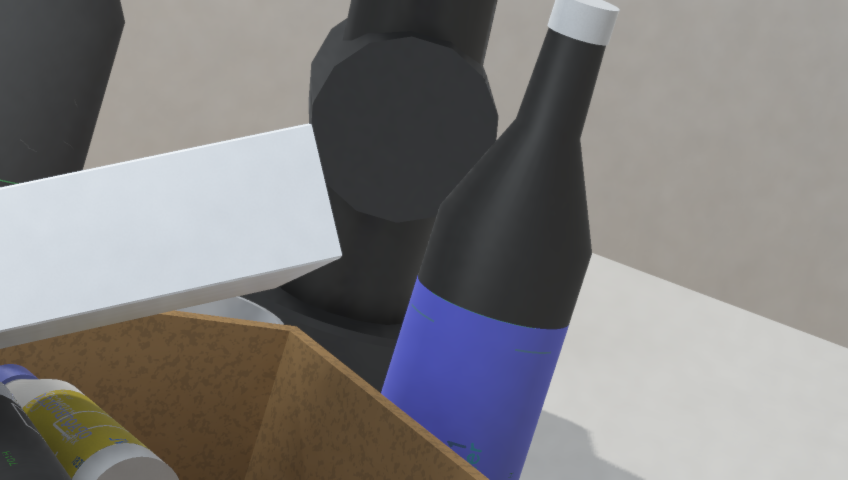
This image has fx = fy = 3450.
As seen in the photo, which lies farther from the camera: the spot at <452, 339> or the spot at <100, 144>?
the spot at <100, 144>
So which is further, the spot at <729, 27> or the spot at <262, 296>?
The more distant is the spot at <729, 27>.
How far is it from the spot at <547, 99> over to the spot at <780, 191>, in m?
About 3.14 m.
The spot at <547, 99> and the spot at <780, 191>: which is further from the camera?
The spot at <780, 191>, I'd say.
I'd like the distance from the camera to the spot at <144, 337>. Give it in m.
Looks like 1.56 m.
